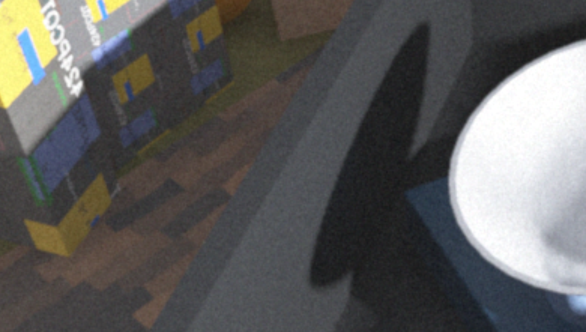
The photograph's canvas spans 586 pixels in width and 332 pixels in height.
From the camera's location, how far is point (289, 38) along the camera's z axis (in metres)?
0.73

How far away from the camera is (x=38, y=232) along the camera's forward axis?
0.61m

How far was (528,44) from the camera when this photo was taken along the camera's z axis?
2.234ft

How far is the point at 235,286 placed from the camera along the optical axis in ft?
1.44

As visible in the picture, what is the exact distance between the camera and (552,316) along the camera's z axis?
1.616 ft

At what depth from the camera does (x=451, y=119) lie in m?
0.65

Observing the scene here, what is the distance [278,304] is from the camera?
481mm

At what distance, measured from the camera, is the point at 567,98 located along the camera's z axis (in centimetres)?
50.1
